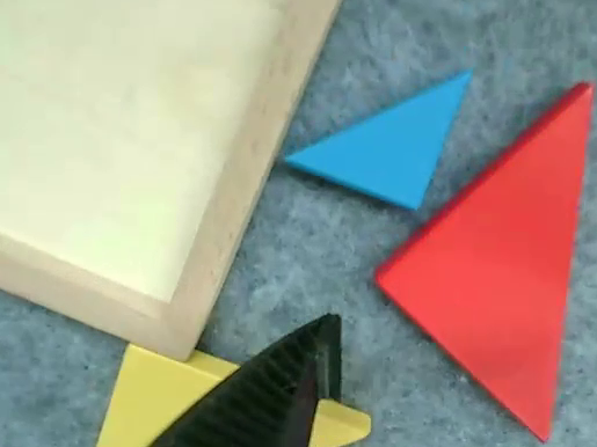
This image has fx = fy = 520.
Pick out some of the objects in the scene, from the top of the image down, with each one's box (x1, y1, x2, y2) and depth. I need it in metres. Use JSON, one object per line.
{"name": "blue triangle block", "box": [285, 72, 472, 210], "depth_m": 0.122}
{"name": "red triangle block", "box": [376, 83, 594, 441], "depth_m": 0.130}

